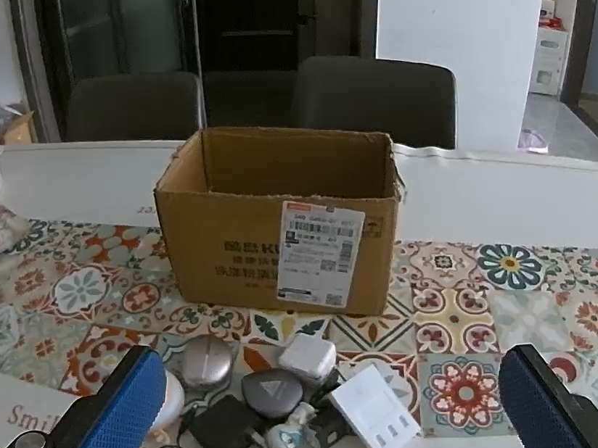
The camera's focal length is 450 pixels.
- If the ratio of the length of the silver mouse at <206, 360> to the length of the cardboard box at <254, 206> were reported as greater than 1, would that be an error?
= yes
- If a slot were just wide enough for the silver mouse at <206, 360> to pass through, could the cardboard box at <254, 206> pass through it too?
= no
